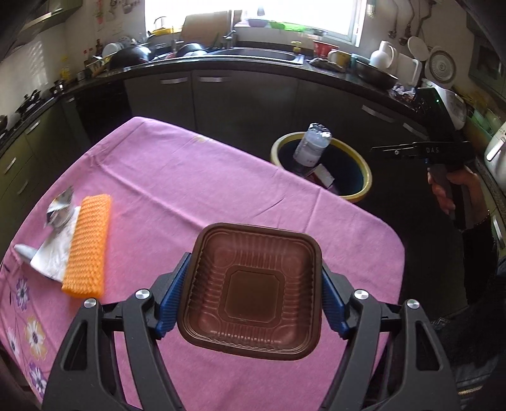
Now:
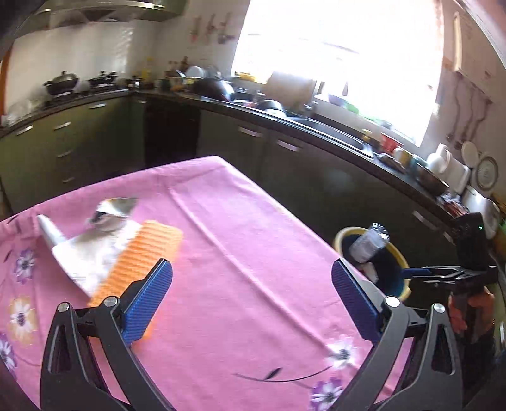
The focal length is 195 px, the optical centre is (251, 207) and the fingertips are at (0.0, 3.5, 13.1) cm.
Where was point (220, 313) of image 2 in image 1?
[154, 250]
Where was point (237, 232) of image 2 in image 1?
[159, 174]
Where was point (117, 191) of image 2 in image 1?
[61, 189]
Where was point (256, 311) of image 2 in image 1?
[184, 238]
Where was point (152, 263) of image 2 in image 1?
[91, 231]
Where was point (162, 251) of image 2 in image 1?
[96, 217]
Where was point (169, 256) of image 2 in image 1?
[103, 219]
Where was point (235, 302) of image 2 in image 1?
[164, 236]
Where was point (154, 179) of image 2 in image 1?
[86, 163]
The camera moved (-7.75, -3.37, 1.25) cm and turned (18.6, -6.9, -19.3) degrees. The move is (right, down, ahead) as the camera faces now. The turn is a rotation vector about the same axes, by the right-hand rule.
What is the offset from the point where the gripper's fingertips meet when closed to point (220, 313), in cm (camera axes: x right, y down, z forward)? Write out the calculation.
In image 1: (154, 250)
Lens distortion: too large to triangulate
Depth ≈ 17.8 cm
Right of the camera ≈ -3.2 cm
Down from the camera ≈ 10.9 cm
From the fingertips = (right, down, depth) − fingertips = (-3.2, 10.9, 17.8) − (0.0, 3.5, 13.1) = (-3.2, 7.4, 4.7) cm
If I closed now, would that point be between the fingertips? no
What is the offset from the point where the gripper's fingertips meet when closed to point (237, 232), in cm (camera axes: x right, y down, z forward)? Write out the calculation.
In image 1: (159, 174)
Lens distortion: too large to triangulate
Depth ≈ 28.1 cm
Right of the camera = (x − centre x) × depth / focal length = (237 − 251) × 28.1 / 195 = -2.0 cm
Down from the camera = (y − centre y) × depth / focal length = (232 − 207) × 28.1 / 195 = 3.6 cm
From the fingertips = (right, down, depth) − fingertips = (-2.0, 3.6, 28.1) − (0.0, 3.5, 13.1) = (-2.0, 0.1, 15.0) cm
If I closed now, would that point be between the fingertips? no
